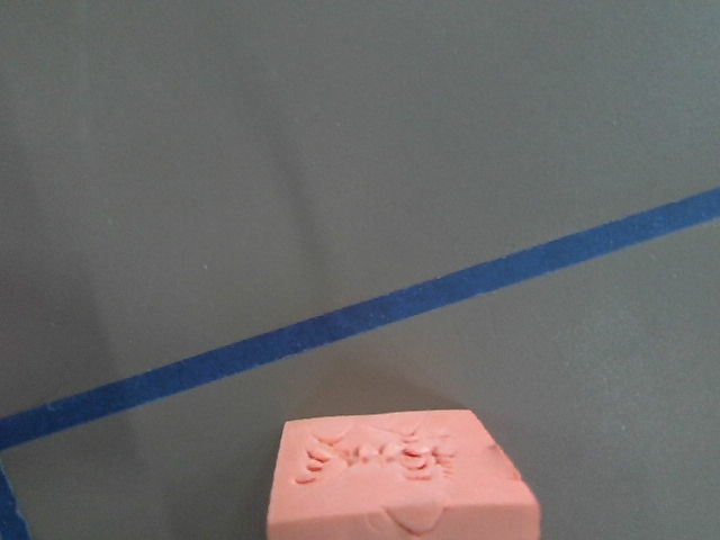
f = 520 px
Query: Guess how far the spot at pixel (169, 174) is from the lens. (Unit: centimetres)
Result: Roughly 16.0 cm.
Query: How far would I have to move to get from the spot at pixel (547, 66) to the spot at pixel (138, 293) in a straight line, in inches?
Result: Roughly 5.8 in.
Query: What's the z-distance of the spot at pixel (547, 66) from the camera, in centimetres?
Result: Roughly 16.4 cm.
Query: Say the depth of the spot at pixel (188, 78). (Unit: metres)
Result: Roughly 0.158 m.
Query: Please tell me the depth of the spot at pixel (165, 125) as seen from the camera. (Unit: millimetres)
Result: Roughly 158 mm.
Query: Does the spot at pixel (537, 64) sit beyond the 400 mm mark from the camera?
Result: No.
